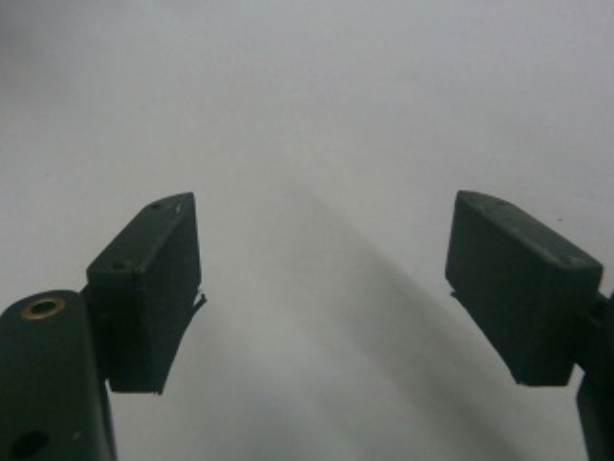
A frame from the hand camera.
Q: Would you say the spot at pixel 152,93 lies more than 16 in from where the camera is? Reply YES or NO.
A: NO
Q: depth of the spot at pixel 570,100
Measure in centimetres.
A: 15.6 cm
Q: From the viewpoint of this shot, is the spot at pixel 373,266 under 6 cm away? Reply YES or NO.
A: NO
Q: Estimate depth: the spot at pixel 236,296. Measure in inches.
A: 5.8 in
